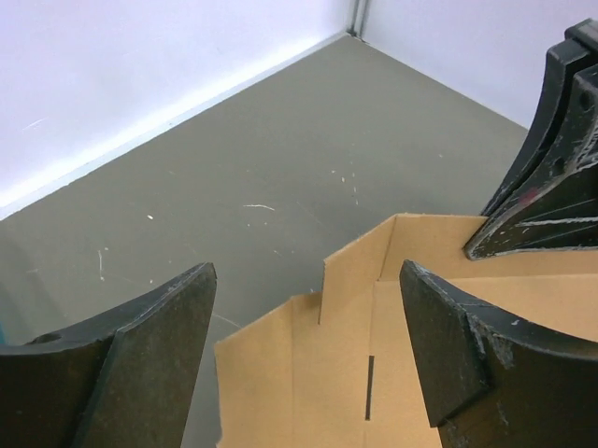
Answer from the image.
Q: which one closer to camera, pixel x=236, y=179 or pixel x=2, y=284?
A: Pixel x=2, y=284
Q: Checking: how far is pixel x=429, y=104 from my camera right now, in metres?
A: 0.629 m
Q: Would pixel x=326, y=399 be farther from the viewpoint than pixel x=470, y=358?
A: Yes
Q: As seen in the photo, which lies farther from the camera: pixel x=464, y=167 or pixel x=56, y=29?
A: Pixel x=464, y=167
Q: Based on this photo, what's the distance between pixel x=429, y=104 and pixel x=470, y=358, in metres?
A: 0.621 m
